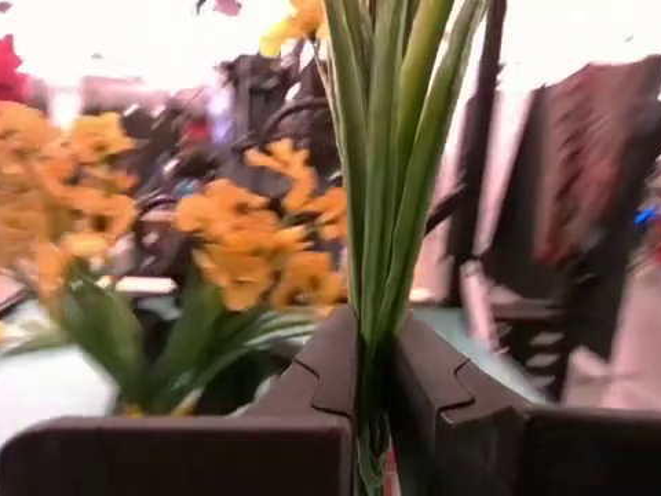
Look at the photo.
Query: Hey, which is nearer the camera, the spot at pixel 557,341 or the spot at pixel 294,455? Answer in JSON.
Result: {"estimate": "spot at pixel 294,455"}
Query: Compare the depth of the spot at pixel 208,469 and the spot at pixel 265,400; which is closer to the camera? Answer in JSON.
Result: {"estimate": "spot at pixel 208,469"}
Query: Of the spot at pixel 39,321 and the spot at pixel 433,295, which lies nearer to the camera? Answer in JSON.
Result: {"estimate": "spot at pixel 39,321"}
